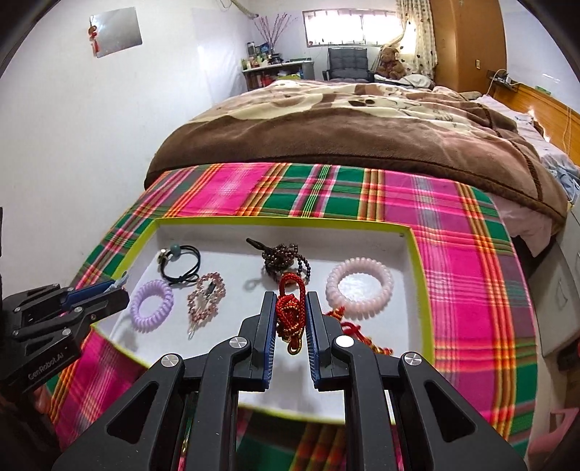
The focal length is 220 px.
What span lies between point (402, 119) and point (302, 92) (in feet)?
2.138

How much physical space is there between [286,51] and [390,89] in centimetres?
190.1

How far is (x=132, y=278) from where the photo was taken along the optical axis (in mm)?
202

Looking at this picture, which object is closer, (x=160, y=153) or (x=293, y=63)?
(x=160, y=153)

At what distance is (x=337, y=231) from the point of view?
0.191 meters

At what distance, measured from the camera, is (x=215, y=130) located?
68.8cm

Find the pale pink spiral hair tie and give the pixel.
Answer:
[359, 288]

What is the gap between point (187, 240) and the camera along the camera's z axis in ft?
0.781

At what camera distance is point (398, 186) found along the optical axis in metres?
0.261

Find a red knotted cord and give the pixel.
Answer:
(290, 312)

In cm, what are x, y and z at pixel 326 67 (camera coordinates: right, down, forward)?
(45.3, -206.5, 199.8)

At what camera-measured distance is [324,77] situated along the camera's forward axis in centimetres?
194.0

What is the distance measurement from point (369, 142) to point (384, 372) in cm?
60.7

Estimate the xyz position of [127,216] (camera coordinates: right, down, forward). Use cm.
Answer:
(-27.7, -4.7, 30.9)

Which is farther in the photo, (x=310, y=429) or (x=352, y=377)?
(x=310, y=429)

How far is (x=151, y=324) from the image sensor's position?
16.6 centimetres

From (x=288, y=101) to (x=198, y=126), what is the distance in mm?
381

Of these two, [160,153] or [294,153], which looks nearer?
[294,153]

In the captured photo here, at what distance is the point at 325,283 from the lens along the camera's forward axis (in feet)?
0.592
